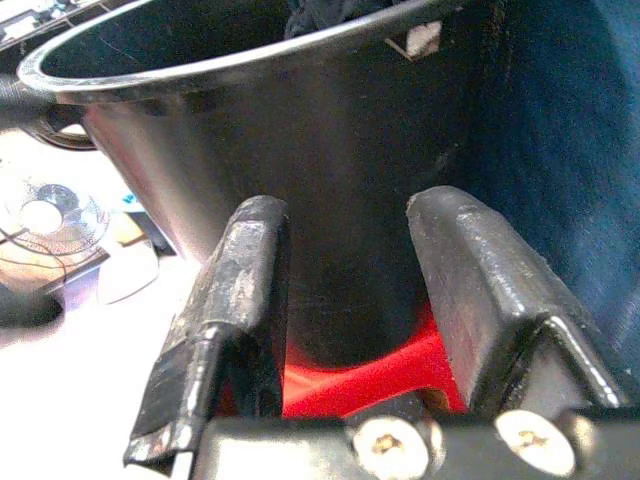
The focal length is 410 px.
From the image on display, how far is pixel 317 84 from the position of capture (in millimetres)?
170

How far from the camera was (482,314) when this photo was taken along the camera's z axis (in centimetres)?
6.3

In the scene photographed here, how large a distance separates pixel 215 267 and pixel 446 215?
44mm

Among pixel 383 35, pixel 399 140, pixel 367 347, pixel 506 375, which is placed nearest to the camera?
pixel 506 375

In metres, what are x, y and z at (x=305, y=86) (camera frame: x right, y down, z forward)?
(-0.006, -0.060, 0.169)

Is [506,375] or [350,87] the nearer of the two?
[506,375]

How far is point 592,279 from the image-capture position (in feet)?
0.735

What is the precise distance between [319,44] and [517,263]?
122 millimetres

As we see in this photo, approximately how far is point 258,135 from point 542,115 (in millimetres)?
170

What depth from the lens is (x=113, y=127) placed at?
203mm

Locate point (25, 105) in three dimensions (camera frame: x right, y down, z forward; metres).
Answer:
(-0.158, -0.067, 0.216)

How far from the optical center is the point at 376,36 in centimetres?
15.5

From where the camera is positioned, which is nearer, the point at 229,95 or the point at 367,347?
the point at 229,95

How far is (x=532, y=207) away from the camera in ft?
0.865

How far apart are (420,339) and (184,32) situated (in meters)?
0.372

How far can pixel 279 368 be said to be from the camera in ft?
0.215

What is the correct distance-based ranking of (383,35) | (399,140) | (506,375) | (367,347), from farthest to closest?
(367,347) → (399,140) → (383,35) → (506,375)

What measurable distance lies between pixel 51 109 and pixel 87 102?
0.159ft

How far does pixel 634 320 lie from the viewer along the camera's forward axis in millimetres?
203

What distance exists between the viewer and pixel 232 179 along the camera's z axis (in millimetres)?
210

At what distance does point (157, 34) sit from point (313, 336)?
31.5cm

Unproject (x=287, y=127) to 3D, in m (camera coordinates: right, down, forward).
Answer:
(-0.015, -0.047, 0.185)

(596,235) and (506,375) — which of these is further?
(596,235)
